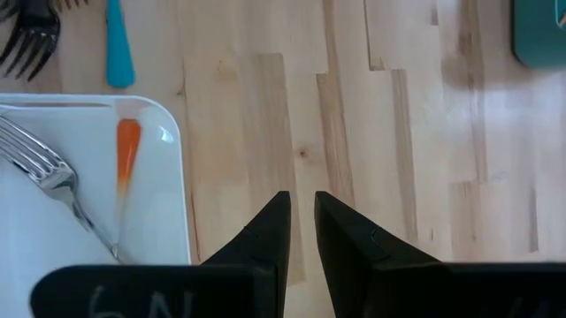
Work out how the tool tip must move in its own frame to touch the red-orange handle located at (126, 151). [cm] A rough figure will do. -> left: 13 centimeters / down: 2 centimeters / forward: 12 centimeters
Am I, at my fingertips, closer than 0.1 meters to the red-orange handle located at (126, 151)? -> nope
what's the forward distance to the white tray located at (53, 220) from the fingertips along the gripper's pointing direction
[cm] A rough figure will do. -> 9 centimeters
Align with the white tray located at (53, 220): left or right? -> left
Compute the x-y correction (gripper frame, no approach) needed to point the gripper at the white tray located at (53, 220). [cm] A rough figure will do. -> left: 18 centimeters / down: 7 centimeters
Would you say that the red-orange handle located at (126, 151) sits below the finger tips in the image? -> nope
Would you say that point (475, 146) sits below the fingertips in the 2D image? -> nope
